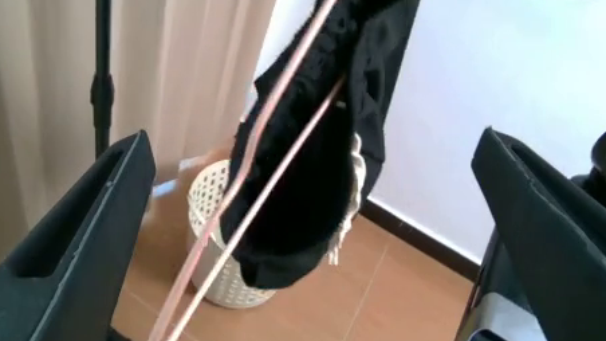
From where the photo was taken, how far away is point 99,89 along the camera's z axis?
25.15 inches

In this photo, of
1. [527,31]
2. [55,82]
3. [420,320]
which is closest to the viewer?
[55,82]

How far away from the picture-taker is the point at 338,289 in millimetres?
1566

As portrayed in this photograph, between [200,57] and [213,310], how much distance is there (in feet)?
2.588

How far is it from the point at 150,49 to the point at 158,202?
2.462 feet

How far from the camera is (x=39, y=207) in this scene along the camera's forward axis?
103.9cm

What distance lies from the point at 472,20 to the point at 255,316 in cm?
111.3

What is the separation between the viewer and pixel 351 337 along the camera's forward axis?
1437 mm

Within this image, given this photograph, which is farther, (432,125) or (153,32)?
(432,125)

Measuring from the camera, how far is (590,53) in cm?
116.1

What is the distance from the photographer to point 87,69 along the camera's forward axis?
2.987 ft

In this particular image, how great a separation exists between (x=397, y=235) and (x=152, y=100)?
110.1 cm

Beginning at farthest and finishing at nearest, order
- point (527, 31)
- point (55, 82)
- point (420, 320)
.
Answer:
point (420, 320) → point (527, 31) → point (55, 82)

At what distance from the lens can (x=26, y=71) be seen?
2.569 ft

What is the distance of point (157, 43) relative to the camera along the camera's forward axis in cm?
105.9

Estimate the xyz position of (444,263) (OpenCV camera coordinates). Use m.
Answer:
(0.560, 0.370, 1.770)

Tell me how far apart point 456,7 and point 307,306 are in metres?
1.047

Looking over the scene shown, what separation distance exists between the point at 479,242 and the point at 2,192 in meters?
1.493

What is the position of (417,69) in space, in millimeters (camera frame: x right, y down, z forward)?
(367, -329, 1420)

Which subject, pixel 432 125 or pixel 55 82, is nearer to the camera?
pixel 55 82

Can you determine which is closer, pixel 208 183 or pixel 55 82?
pixel 55 82

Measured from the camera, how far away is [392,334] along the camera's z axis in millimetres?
1482

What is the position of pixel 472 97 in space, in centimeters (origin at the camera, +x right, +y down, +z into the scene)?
(52.2, -22.8, 136.9)
